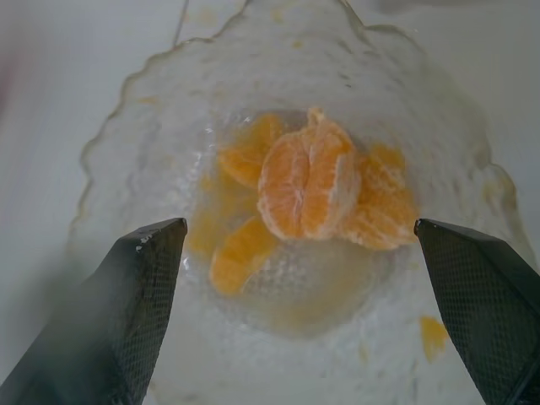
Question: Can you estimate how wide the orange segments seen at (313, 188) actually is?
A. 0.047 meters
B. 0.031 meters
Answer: A. 0.047 meters

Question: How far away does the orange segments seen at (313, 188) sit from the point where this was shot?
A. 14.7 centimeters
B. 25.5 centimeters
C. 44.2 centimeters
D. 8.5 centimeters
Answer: A. 14.7 centimeters

